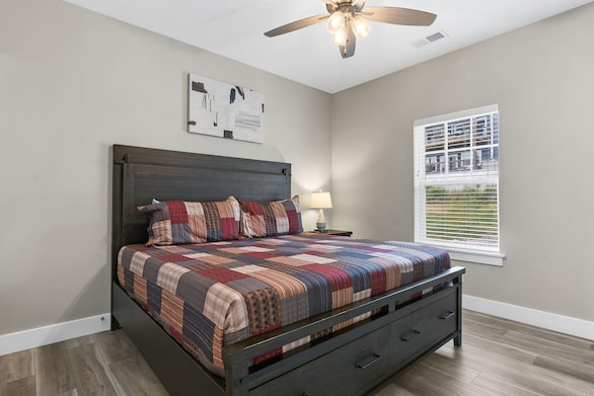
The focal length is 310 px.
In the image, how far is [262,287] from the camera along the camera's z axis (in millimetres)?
1303

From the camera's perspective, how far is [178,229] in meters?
2.59

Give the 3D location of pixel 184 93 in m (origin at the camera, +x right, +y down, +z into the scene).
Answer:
(-1.14, -1.06, 3.22)

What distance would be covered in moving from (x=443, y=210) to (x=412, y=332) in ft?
6.50

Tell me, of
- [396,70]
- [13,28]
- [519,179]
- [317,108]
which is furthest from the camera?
[317,108]

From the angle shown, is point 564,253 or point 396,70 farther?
point 396,70

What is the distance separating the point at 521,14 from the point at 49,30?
3911 mm

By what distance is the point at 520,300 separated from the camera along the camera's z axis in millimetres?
2840

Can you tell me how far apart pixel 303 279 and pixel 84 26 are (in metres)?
2.83

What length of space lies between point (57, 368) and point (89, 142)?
5.63 feet

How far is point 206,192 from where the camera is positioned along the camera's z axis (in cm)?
325

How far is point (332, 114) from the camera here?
4738 millimetres

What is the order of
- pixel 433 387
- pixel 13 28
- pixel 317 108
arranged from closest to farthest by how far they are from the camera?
pixel 433 387, pixel 13 28, pixel 317 108

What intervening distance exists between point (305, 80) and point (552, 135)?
2805 mm

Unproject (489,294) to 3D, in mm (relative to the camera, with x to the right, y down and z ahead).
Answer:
(1904, 954, 3043)

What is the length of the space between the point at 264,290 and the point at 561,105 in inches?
119

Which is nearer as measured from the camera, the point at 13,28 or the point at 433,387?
the point at 433,387

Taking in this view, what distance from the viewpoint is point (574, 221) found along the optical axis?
2582mm

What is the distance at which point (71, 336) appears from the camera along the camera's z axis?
99.0 inches

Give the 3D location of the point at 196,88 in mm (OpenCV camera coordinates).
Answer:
(-1039, -1128, 3262)

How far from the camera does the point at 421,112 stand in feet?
12.0

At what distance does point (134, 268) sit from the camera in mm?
2186

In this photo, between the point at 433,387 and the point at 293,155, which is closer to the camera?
the point at 433,387
